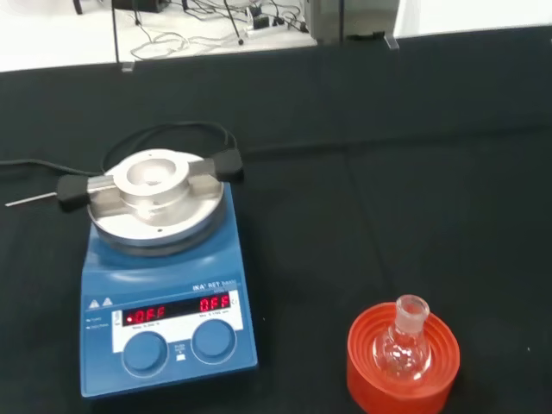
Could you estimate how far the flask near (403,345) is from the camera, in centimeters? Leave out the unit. 44.9
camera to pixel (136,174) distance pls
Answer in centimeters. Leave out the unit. 56.1
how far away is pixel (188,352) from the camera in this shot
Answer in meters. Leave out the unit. 0.482
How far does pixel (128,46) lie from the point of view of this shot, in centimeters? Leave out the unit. 283.3
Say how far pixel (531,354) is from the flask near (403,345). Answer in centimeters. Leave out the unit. 14.8
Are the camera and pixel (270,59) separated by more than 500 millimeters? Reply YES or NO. YES
